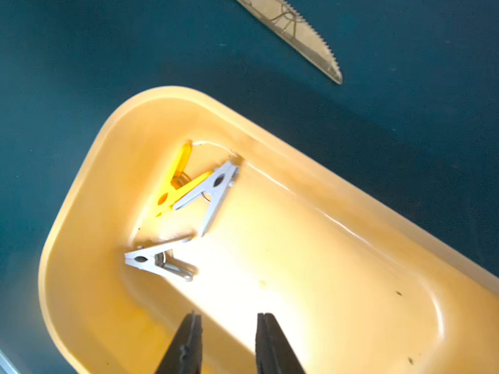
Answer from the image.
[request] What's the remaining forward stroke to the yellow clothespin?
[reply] Approx. 0.115 m.
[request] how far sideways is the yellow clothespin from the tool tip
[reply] Roughly 0.034 m left.
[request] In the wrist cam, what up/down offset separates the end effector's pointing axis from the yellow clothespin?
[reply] I'd say 0.004 m up.
